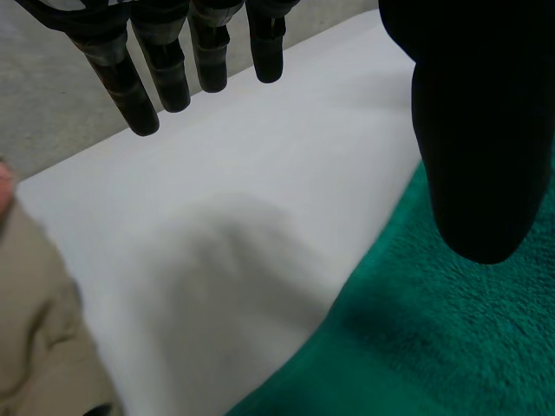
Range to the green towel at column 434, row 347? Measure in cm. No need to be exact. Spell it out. Thirteen centimetres.
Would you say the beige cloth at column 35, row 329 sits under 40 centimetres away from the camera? Yes.
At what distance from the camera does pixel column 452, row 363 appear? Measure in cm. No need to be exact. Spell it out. Twelve centimetres.
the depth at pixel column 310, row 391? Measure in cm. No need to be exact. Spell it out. Thirteen centimetres.
